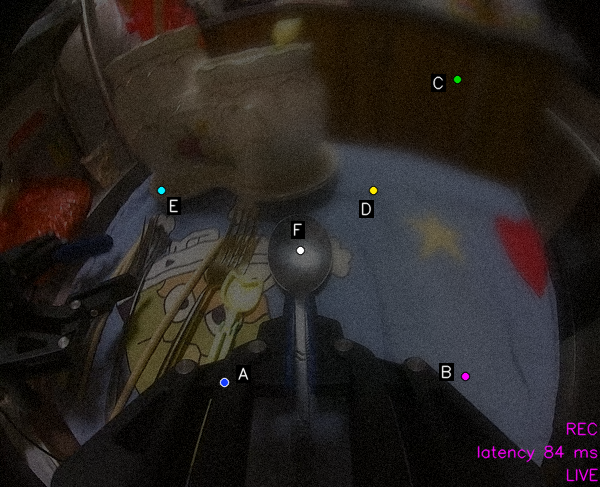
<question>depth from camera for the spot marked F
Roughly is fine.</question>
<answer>That's 139 millimeters.</answer>
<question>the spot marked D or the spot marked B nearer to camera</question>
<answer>The spot marked B, by the look of it.</answer>
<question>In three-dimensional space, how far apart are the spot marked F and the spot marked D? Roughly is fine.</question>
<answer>It's about 88 millimeters.</answer>
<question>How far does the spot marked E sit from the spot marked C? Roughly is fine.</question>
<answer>That's roughly 979 millimeters.</answer>
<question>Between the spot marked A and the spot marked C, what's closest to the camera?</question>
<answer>The spot marked A is closest.</answer>
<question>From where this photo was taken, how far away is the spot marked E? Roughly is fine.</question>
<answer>184 millimeters from the camera.</answer>
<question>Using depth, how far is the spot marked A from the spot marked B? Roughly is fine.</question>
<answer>roughly 128 millimeters</answer>
